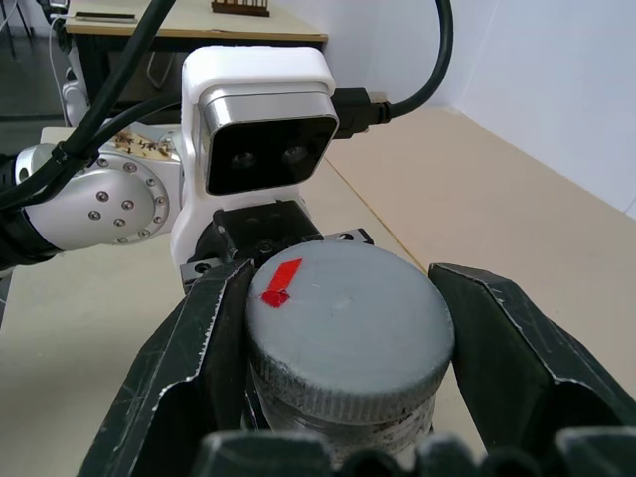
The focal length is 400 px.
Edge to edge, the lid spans 43 millimeters.
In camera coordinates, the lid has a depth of 82 millimeters.
